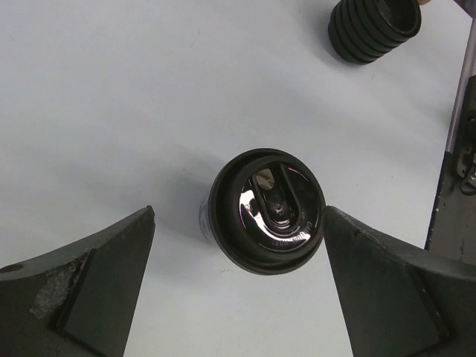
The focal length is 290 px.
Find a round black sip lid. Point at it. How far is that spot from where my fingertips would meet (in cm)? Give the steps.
Where the fingertips would meet: at (237, 215), depth ≈ 14.9 cm
Round black sip lid: at (266, 204), depth ≈ 19.8 cm
Forward = object depth - fingertip depth = 19.8 - 14.9 = 4.9 cm
Right of the fingertips ≈ 1.9 cm
Down from the fingertips ≈ -0.2 cm
Straight-line distance = √(forward² + right² + down²) = √(4.9² + 1.9² + (-0.2)²) = 5.3 cm
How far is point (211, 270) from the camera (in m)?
0.284
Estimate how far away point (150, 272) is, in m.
0.265
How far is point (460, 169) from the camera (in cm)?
43.1
